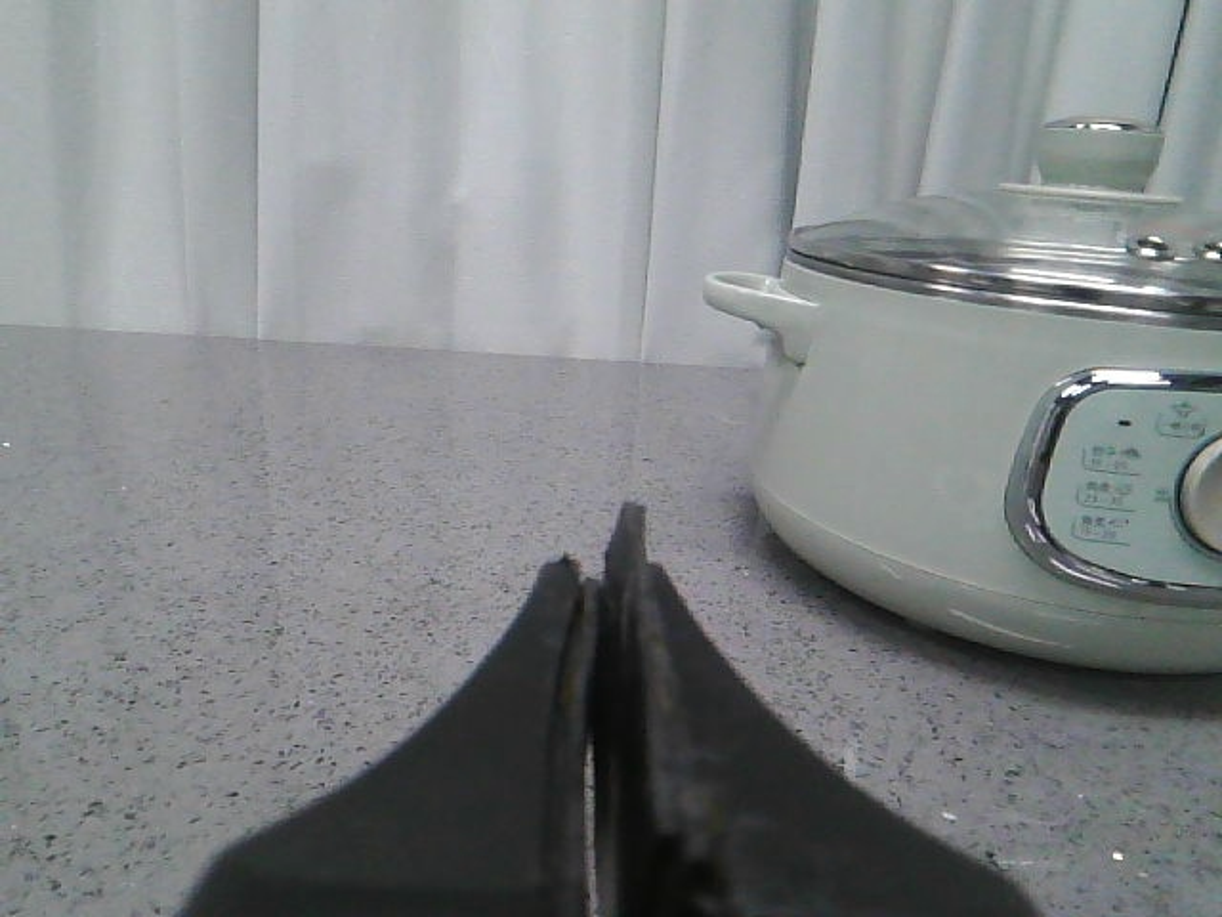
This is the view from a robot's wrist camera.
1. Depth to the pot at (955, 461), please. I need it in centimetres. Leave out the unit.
31.4
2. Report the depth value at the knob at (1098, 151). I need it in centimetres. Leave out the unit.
36.8
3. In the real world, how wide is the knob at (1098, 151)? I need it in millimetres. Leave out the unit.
25
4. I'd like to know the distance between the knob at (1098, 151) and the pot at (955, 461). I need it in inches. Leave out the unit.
5.9
